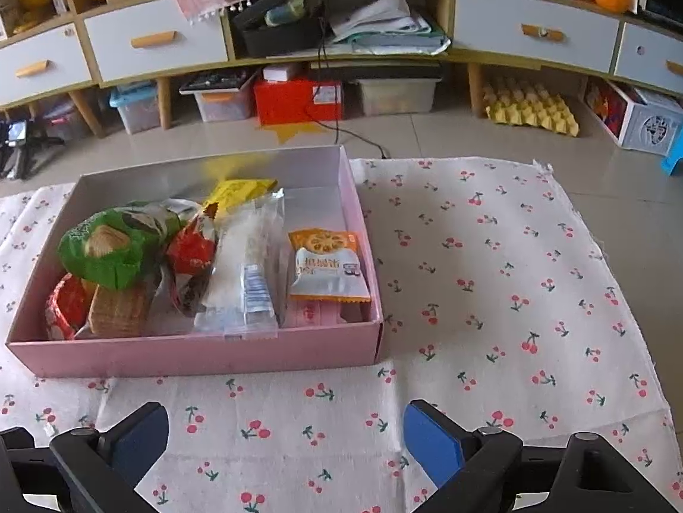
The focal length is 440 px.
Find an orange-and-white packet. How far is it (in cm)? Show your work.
Pixel: (326, 257)
Endpoints: (296, 265), (360, 265)
Apparent size = 360 - 296 = 64 px
Actual size ~ 4.2 cm
Distance = focal length * actual size / apparent size = 440 * 4.2 / 64 = 28.9 cm
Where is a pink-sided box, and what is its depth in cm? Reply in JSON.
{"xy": [316, 179], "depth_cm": 39.6}
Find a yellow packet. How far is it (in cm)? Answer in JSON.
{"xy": [227, 195], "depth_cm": 35.7}
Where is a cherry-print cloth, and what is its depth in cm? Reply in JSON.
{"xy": [511, 327], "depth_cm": 28.5}
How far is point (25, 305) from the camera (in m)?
0.285
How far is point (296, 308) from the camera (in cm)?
28.4
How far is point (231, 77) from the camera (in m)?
1.042
